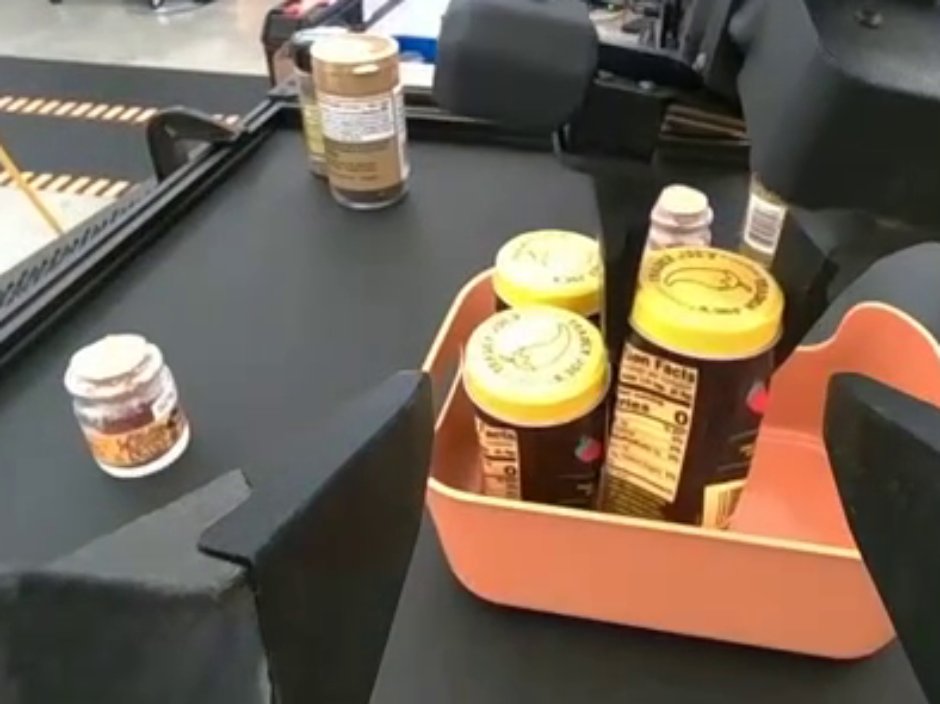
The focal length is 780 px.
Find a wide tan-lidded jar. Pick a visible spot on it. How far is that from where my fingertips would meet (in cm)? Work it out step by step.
Where the fingertips would meet: pixel (629, 420), depth ≈ 11.0 cm
Wide tan-lidded jar: pixel (356, 77), depth ≈ 50.9 cm
Forward = object depth - fingertip depth = 50.9 - 11.0 = 39.9 cm
Right of the fingertips ≈ -14.2 cm
Down from the fingertips ≈ -15.6 cm
Straight-line distance = √(forward² + right² + down²) = √(39.9² + (-14.2)² + (-15.6)²) = 45.1 cm
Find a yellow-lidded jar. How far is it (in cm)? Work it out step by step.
Pixel: (533, 361)
Edges: (475, 406), (604, 406)
Size in the image = 604 - 475 = 129 px
Real size ≈ 4.3 cm
Depth = focal length · real size / size in the image = 780 · 4.3 / 129 = 26.0 cm
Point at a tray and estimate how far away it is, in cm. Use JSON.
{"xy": [759, 585], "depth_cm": 25.1}
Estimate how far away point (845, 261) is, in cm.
23.5
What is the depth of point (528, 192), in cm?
58.9
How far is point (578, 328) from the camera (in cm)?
27.0
